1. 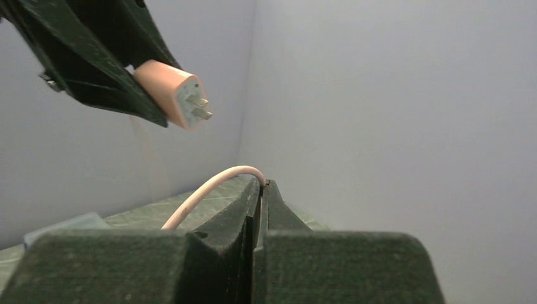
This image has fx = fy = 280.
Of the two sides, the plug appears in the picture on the left.
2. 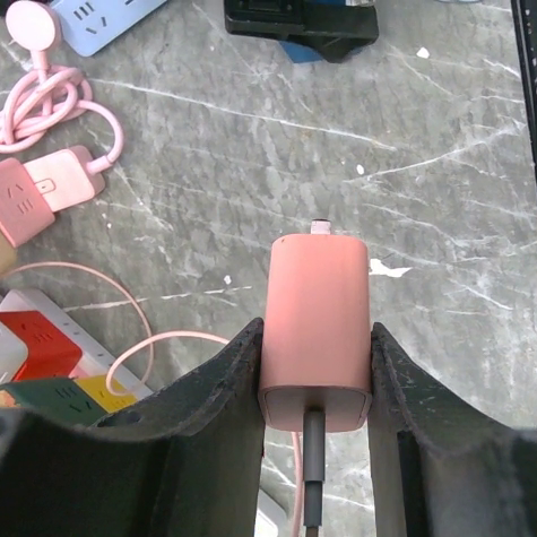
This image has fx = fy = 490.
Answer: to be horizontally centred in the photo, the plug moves right.
